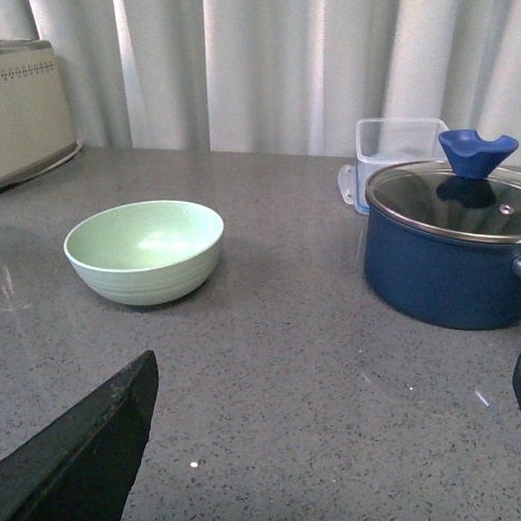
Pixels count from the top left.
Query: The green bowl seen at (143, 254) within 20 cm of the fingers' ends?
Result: no
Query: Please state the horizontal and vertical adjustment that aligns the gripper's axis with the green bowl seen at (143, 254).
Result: left by 16.0 cm, down by 14.0 cm
